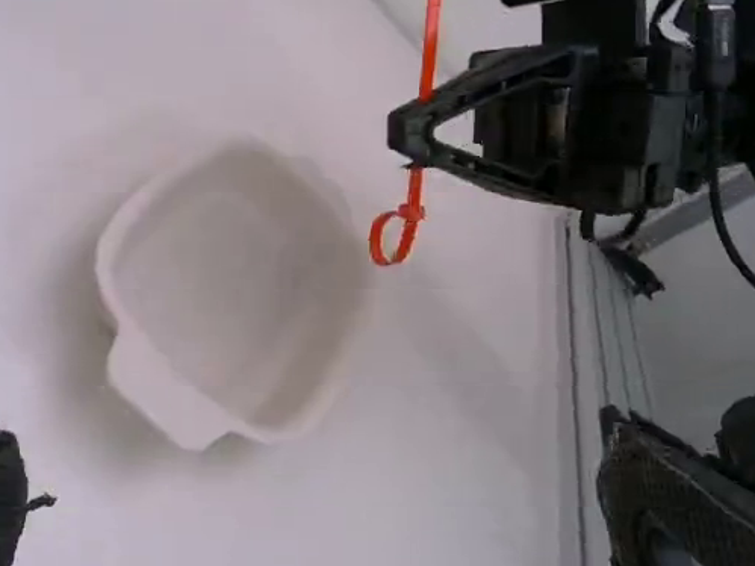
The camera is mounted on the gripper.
Work out how far left or right the shallow white dish @ (232, 267) is from the claw. Answer: Something like 0.05 m left.
Is the shallow white dish @ (232, 267) still farther away than 0.41 m along the line the tool tip is pointing? Answer: no
